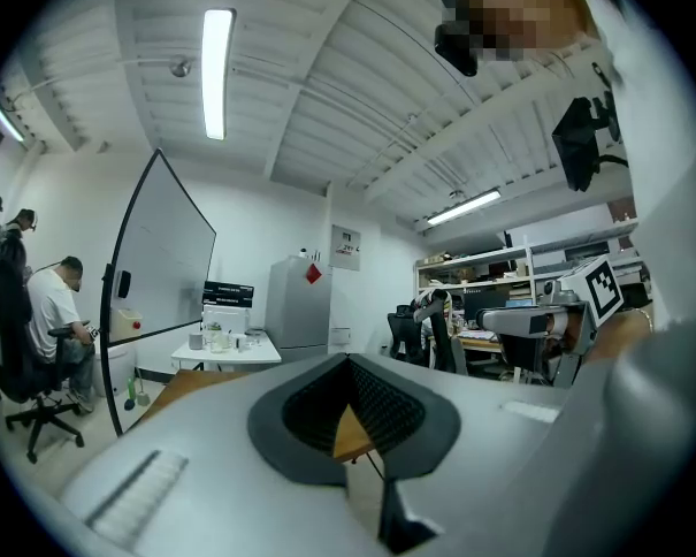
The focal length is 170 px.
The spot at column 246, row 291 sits 3.8 ft from the camera.
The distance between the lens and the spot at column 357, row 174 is 7.3 ft.
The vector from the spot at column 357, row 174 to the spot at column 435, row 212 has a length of 6.1 ft.
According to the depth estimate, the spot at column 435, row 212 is 10.3 ft from the camera.
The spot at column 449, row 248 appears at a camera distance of 12.5 ft.
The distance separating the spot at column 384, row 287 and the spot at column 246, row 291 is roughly 7.2 ft.
